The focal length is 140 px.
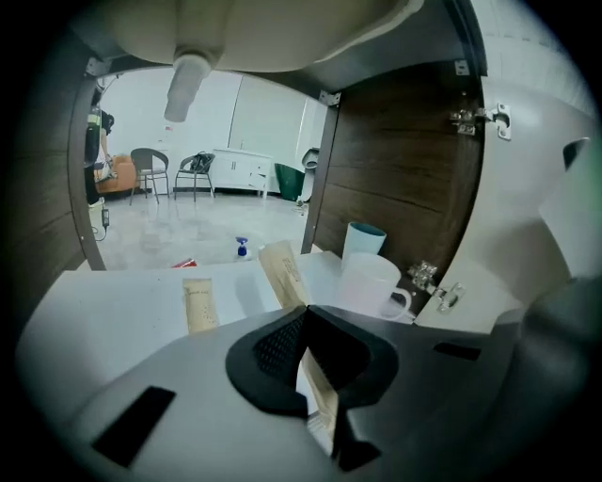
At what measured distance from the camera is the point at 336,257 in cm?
39.6

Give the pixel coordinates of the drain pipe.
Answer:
(185,85)

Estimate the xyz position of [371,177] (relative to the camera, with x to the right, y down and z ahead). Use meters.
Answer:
(0.161, -0.141, 0.308)

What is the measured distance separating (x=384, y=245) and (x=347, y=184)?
7.59 inches

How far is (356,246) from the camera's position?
0.27 m

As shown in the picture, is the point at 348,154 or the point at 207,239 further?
the point at 207,239

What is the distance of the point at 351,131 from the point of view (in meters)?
0.34

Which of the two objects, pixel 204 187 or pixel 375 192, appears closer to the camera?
pixel 375 192

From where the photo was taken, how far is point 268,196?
284.5 centimetres

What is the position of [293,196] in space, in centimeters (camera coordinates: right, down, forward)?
(-19.8, -79.6, 275.3)

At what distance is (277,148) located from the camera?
2.84m

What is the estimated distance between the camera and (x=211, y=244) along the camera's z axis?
78.2cm

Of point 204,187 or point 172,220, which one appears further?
point 204,187

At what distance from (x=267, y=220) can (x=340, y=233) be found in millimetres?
1091

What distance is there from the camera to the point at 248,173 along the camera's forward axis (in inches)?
87.53

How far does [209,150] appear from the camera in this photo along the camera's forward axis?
2064mm

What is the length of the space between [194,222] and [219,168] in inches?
55.26

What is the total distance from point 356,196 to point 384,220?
10.0 centimetres

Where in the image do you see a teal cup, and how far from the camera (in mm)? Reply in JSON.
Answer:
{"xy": [363, 241], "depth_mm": 259}
